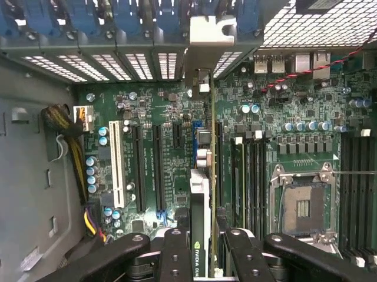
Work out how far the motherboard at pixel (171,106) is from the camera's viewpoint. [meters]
0.238 meters
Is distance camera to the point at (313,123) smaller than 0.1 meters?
no
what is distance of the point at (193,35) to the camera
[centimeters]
11.2 centimeters
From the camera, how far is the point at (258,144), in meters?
0.241 meters
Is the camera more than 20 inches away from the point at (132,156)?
no
